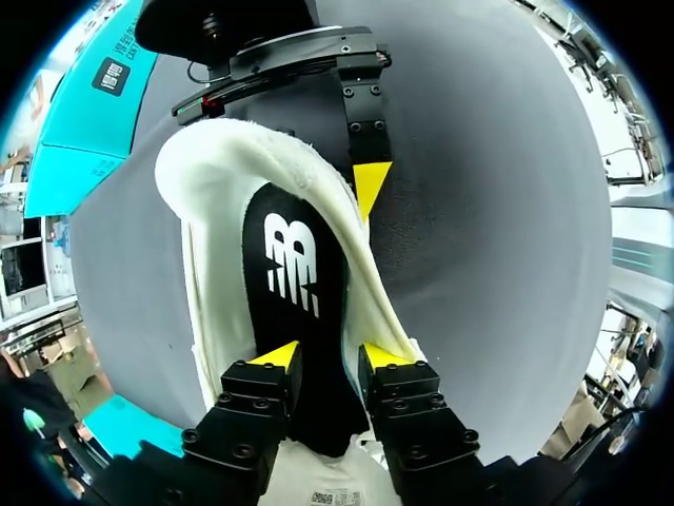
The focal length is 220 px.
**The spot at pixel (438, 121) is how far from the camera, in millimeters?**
It's 136 millimeters away.

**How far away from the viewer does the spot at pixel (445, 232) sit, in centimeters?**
Its depth is about 15 centimeters.

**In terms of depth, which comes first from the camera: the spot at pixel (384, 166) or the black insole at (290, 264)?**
The spot at pixel (384, 166) sits closer.

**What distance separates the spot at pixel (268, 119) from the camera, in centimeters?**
Looks like 15 centimeters.

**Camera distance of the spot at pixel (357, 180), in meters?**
The spot at pixel (357, 180) sits about 0.11 meters away.

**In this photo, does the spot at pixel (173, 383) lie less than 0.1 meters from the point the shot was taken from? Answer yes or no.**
No

